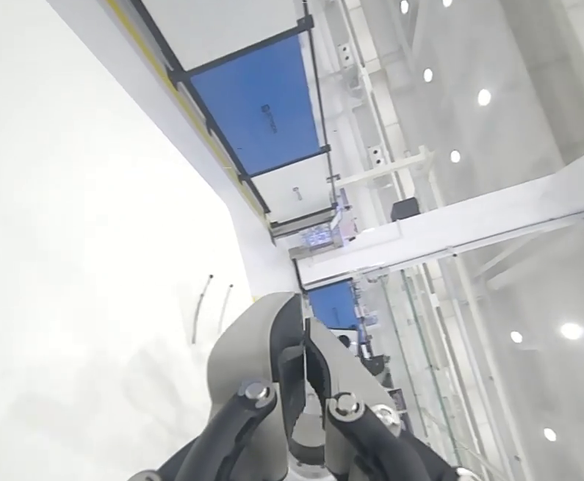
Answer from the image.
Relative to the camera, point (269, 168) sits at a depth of 3.42 metres.
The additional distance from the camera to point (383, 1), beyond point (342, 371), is 5.14 metres.
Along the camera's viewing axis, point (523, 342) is 3.82 metres out.
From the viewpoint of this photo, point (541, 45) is 3.23 metres away.
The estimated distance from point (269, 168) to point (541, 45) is 2.57 metres.
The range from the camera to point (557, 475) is 3.32 metres.
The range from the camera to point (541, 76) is 3.24 metres.
